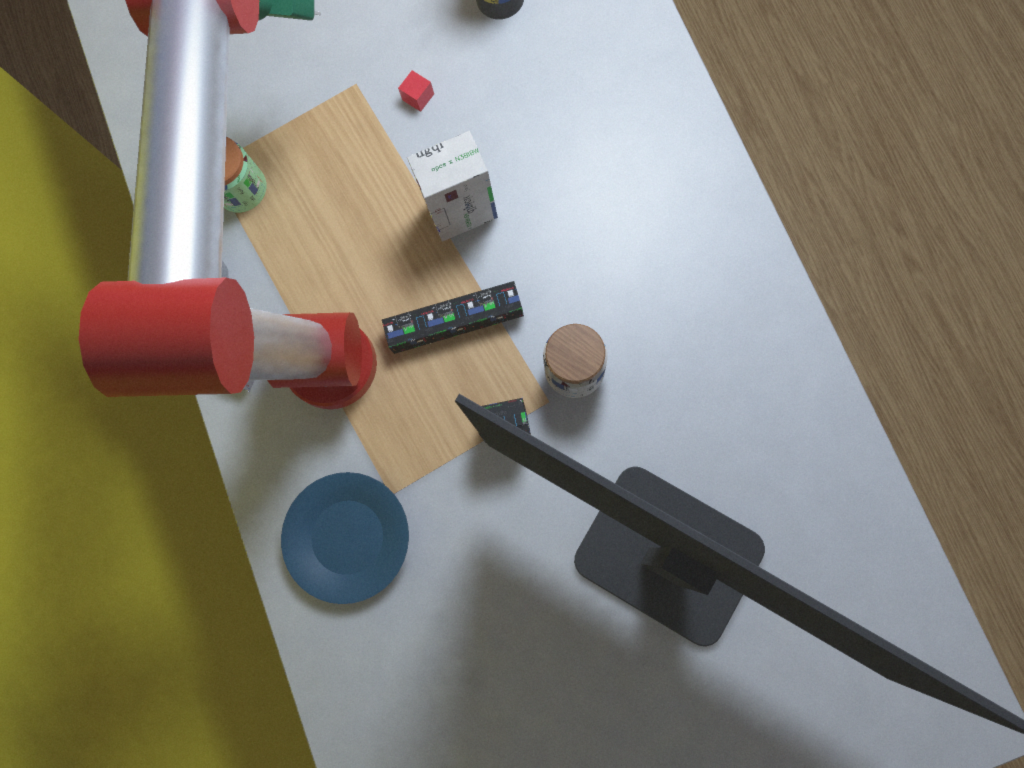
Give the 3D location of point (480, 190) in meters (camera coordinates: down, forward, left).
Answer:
(-0.262, 1.175, 0.043)

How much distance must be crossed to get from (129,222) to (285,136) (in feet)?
2.936

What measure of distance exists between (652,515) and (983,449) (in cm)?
155.4

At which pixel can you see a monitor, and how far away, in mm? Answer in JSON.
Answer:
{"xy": [701, 564], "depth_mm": 908}

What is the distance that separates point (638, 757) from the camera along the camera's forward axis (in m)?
1.138

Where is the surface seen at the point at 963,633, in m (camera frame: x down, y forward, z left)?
(0.328, 1.142, -0.594)

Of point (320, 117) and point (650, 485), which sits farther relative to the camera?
point (320, 117)

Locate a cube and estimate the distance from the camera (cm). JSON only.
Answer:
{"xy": [416, 90], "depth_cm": 130.0}

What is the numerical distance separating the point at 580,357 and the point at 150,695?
0.834 metres

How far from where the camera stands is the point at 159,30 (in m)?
0.843

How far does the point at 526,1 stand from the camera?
4.448 ft

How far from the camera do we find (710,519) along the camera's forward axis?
1.180 metres

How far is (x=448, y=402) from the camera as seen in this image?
4.072 feet

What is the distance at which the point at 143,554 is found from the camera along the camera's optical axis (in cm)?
146.9

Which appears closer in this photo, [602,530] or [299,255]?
[602,530]

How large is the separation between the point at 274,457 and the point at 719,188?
2.483ft

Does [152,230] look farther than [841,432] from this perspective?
No

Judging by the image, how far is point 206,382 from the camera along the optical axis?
712mm

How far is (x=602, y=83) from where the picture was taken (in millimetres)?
1321
